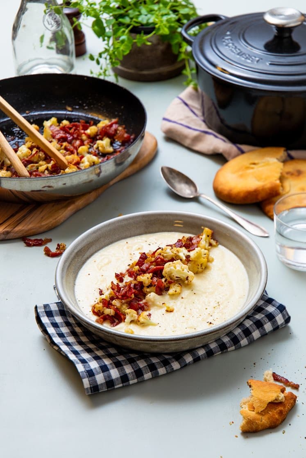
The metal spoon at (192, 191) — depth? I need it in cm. About 108.9 cm.
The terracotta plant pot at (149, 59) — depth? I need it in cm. About 131.9 cm.
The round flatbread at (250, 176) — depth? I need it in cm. About 107.0 cm.
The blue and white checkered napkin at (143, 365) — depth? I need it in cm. About 84.0 cm.
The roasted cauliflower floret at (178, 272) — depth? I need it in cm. About 88.9 cm.
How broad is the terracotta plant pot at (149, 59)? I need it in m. Approximately 0.106 m.
